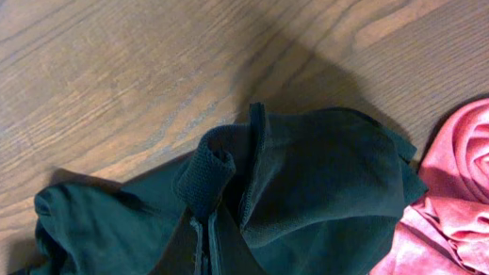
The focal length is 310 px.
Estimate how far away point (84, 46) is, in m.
0.371
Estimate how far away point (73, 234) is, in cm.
36.7
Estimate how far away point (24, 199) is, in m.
0.403
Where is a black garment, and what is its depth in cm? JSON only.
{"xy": [220, 203], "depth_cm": 9.0}
